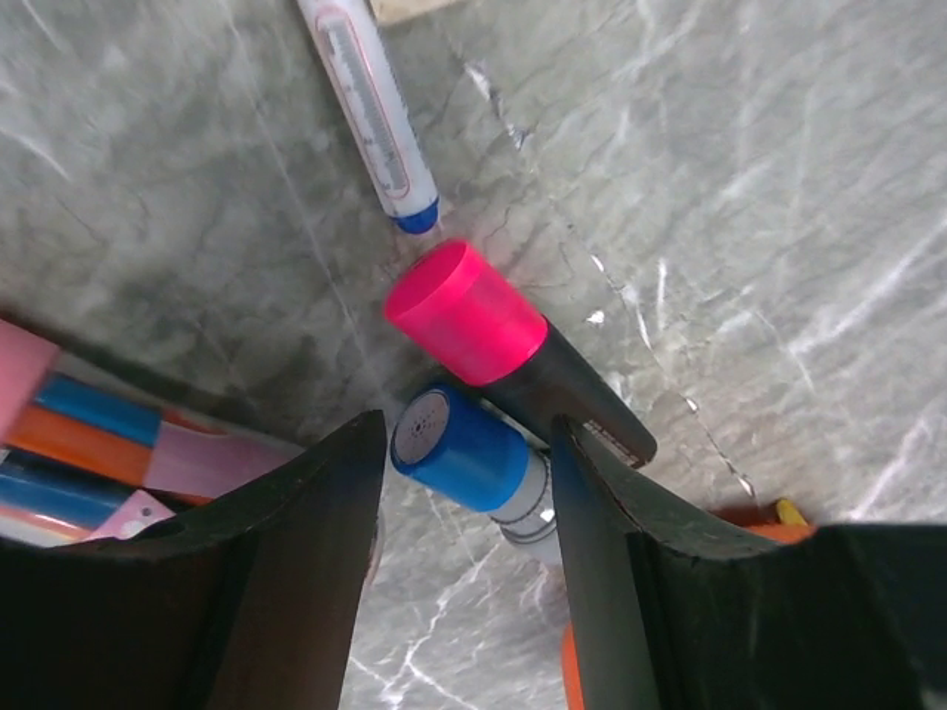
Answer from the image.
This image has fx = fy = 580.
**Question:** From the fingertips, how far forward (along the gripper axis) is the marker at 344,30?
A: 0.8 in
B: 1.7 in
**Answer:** A: 0.8 in

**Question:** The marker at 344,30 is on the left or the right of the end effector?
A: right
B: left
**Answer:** B: left

